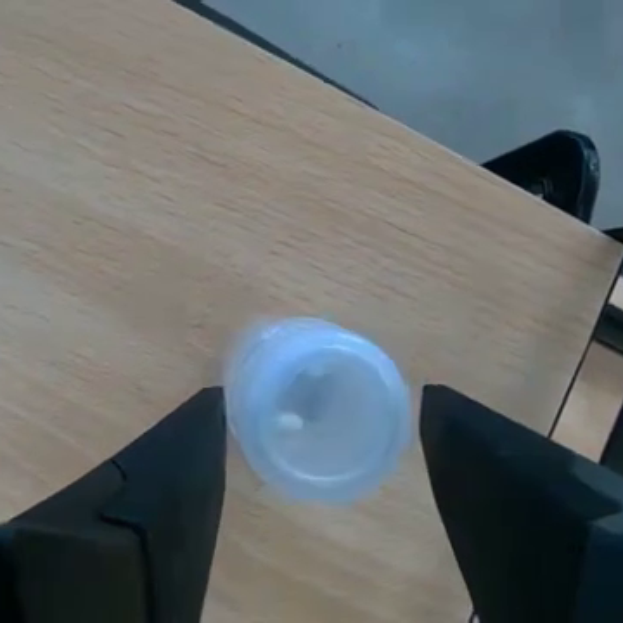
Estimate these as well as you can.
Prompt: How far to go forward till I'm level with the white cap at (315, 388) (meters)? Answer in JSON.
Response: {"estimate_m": 0.014}

